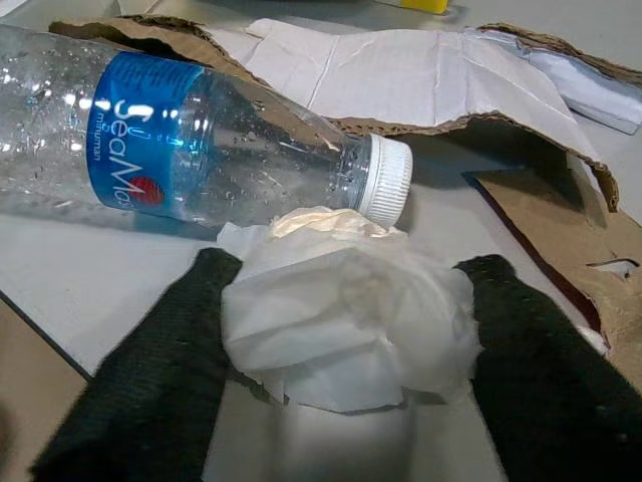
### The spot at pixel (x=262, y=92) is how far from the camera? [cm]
It's 12.9 centimetres away.

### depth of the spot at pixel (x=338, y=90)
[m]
It's about 0.173 metres away.

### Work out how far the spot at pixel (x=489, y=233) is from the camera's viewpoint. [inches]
It's about 5.8 inches away.

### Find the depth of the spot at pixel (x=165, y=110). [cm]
The depth is 10.8 centimetres.

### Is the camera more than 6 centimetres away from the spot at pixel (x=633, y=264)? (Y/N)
Y.

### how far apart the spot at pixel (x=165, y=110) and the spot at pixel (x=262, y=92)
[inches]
They're about 1.3 inches apart.

